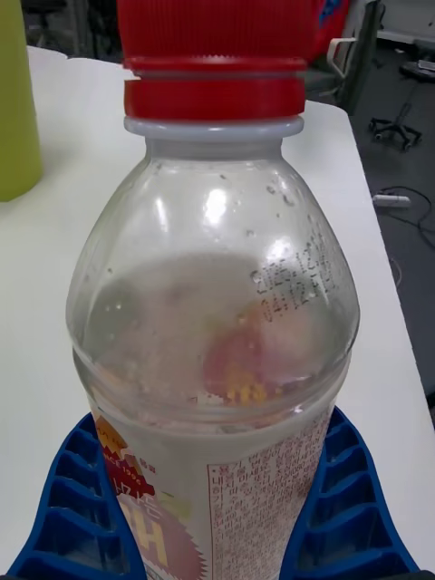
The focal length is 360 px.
Estimate the camera's range to the spot at (x=369, y=51). 1.96 m
Which has more distance from the camera: the spot at (x=402, y=157) or the spot at (x=401, y=70)? The spot at (x=401, y=70)
How far from the camera would you say the spot at (x=397, y=33) is? 3.40 m
